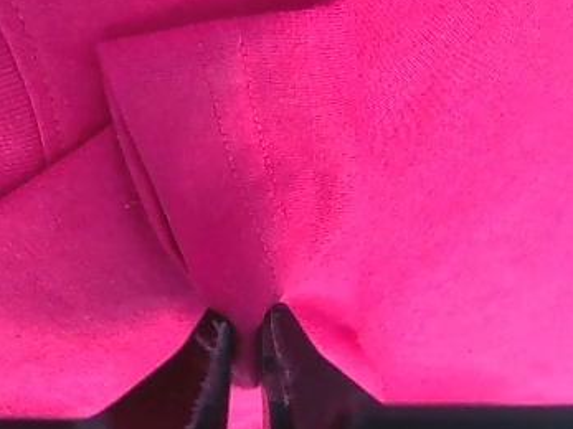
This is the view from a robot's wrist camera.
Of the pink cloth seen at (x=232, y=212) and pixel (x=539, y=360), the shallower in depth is the pink cloth seen at (x=232, y=212).
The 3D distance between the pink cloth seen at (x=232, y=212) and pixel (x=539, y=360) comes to 7.2 in.
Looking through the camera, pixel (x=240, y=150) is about 5.0 in away.
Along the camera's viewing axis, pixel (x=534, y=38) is 5.7 in out.
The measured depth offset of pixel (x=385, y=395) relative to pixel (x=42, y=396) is 3.2 in.
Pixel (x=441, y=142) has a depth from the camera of 6.0 in.
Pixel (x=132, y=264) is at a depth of 5.3 in.
